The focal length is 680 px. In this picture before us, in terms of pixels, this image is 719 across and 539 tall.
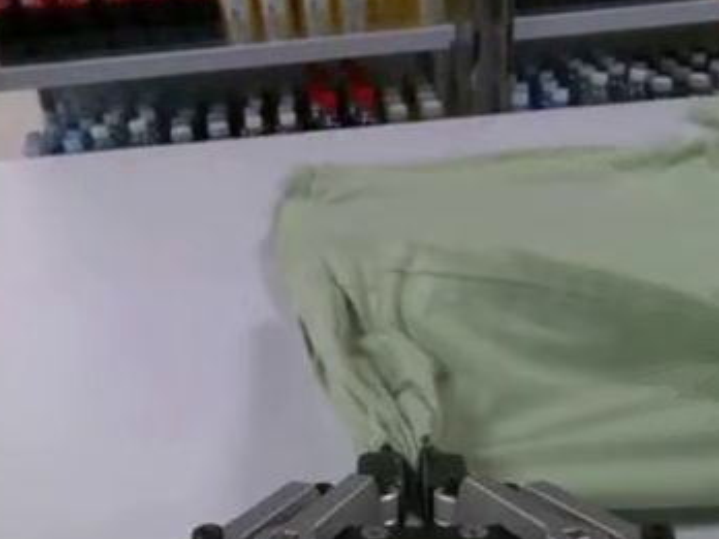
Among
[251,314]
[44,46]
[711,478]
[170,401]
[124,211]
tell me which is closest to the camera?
[711,478]

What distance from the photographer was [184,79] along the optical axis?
1.531m

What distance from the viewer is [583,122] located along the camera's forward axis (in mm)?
533

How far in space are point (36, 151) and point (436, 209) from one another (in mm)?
1182

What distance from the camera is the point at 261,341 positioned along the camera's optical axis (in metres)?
0.306

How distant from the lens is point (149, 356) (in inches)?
11.90

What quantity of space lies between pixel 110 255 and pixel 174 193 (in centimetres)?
9.0

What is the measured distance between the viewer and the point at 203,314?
12.93 inches

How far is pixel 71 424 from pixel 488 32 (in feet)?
3.709

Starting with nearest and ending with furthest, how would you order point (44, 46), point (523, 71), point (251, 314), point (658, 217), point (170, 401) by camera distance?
point (170, 401) < point (251, 314) < point (658, 217) < point (44, 46) < point (523, 71)

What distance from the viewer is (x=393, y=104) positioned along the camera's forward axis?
1409 mm

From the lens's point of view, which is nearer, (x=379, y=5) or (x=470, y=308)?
(x=470, y=308)

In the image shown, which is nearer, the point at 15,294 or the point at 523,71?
the point at 15,294

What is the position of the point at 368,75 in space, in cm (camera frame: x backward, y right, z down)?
(-151.9, 2.1, -42.5)

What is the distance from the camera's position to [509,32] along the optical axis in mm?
1242

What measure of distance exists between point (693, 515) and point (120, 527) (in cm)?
19.6

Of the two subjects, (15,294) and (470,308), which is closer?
(470,308)

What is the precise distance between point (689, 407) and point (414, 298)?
116 millimetres

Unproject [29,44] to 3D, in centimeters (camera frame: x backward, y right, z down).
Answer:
(-127.0, -60.5, -41.2)

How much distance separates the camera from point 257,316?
0.323m

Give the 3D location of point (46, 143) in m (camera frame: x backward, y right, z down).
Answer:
(-1.372, -0.623, -0.250)

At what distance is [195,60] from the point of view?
4.158 ft

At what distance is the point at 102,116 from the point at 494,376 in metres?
1.387
